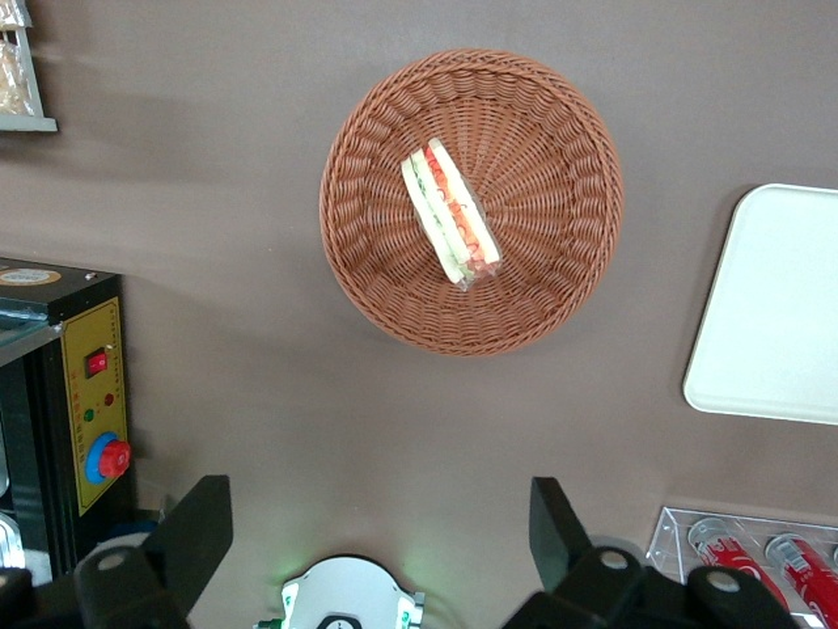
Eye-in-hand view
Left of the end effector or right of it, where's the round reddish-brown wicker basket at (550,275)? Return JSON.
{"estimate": "right"}

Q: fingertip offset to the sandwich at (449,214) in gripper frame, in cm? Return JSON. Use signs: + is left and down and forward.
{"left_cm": -3.8, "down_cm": -9.8, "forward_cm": 31.5}

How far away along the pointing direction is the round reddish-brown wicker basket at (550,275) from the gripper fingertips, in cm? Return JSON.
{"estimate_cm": 39.4}

